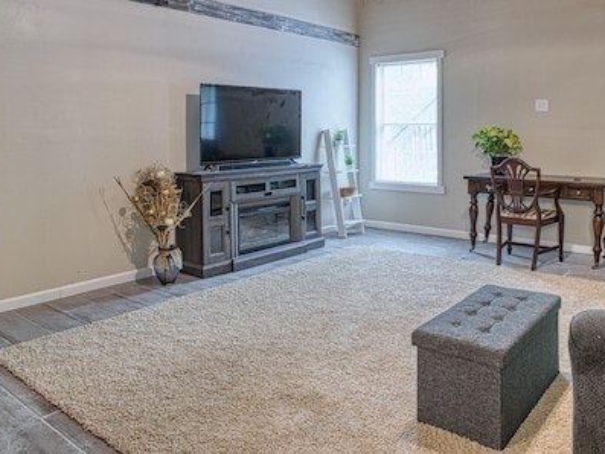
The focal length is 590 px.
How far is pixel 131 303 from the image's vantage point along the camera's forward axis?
443 cm

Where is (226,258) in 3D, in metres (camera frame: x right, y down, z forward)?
(-0.66, 0.27, 5.28)

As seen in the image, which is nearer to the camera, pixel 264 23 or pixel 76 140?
pixel 76 140

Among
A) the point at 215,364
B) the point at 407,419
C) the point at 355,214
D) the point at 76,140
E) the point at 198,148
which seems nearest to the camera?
the point at 407,419

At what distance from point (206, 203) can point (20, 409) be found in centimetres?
257

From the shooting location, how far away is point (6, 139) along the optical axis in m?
4.29

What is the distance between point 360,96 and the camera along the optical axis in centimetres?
731

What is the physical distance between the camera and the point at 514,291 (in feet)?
9.07

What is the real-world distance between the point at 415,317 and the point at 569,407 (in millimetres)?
1418

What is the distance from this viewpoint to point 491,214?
598 centimetres

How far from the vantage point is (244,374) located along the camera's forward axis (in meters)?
3.02

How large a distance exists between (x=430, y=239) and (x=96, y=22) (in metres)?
3.94

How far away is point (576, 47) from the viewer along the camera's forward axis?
547cm

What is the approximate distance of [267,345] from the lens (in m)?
3.42

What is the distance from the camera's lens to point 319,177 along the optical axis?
6258 mm

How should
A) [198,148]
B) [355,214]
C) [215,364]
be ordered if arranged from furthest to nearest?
1. [355,214]
2. [198,148]
3. [215,364]

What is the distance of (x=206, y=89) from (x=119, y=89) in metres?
0.72

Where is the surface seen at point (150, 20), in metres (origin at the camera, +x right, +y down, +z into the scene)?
(-1.25, -1.72, 5.07)

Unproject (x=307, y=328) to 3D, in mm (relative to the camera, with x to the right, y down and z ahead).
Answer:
(33, 629, 3674)

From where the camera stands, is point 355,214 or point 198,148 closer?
point 198,148

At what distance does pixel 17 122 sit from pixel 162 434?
2.83 metres

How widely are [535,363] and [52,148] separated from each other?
370 centimetres

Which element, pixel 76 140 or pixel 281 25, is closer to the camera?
pixel 76 140
